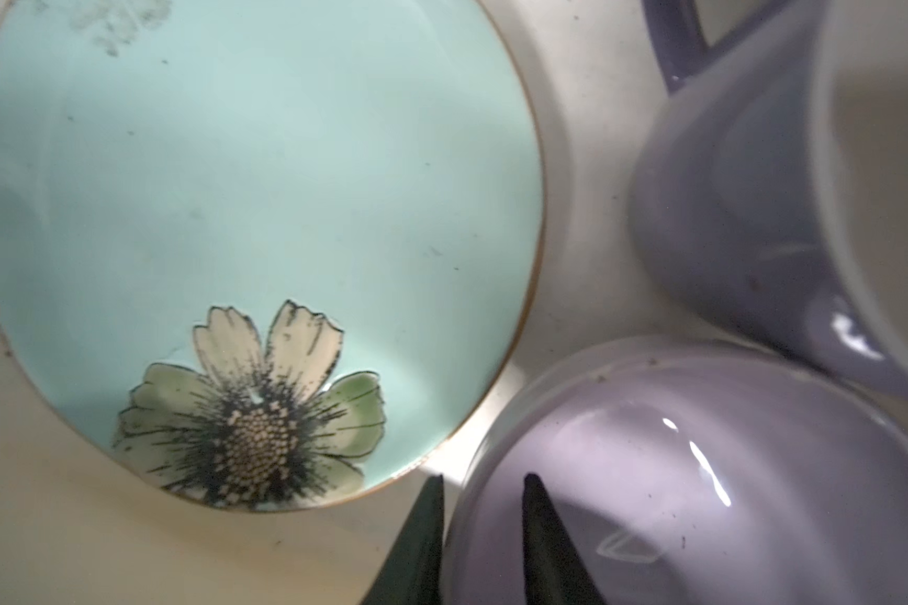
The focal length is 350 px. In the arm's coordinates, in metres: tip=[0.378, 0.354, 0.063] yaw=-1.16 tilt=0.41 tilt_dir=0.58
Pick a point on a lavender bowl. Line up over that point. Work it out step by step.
Lavender bowl: pixel (744, 494)
Going straight down, the gripper lands at: (481, 495)
Gap right in the picture ≈ 0.086 m
Gap up in the picture ≈ -0.013 m
Picture right, in the arm's axes = (cos(yaw), sin(yaw)) = (cos(-1.16), sin(-1.16)) = (0.399, -0.917)
Picture up, in the arm's axes = (-sin(yaw), cos(yaw)) = (0.917, 0.399)
Move = gap right · picture right + gap up · picture up = 0.086 · (0.399, -0.917) + (-0.013) · (0.917, 0.399) = (0.022, -0.084) m
Target = tip + move = (0.378, 0.354) + (0.022, -0.084) = (0.400, 0.270) m
Length of the move = √(0.022² + (-0.084)²) = 0.087 m
Lined up before the move (within 0.02 m)? 0.087 ≥ 0.02, so no
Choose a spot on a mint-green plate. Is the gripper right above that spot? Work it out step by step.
Mint-green plate: pixel (273, 202)
Going straight down, the gripper lands at: (481, 495)
Gap right in the picture ≈ -0.078 m
Gap up in the picture ≈ 0.080 m
Picture right, in the arm's axes = (cos(yaw), sin(yaw)) = (cos(-1.16), sin(-1.16)) = (0.399, -0.917)
Picture up, in the arm's axes = (-sin(yaw), cos(yaw)) = (0.917, 0.399)
Move = gap right · picture right + gap up · picture up = -0.078 · (0.399, -0.917) + 0.080 · (0.917, 0.399) = (0.042, 0.103) m
Target = tip + move = (0.378, 0.354) + (0.042, 0.103) = (0.420, 0.457) m
Length of the move = √(0.042² + 0.103²) = 0.111 m
Lined up (within 0.02 m)? 0.111 ≥ 0.02, so no
